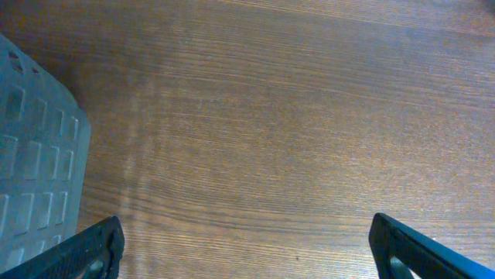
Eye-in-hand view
Counting only the direction the gripper points, the grey basket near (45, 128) is ahead of the jaw tips by 11.3 centimetres.
To grasp the grey basket, the jaws have to slide left.
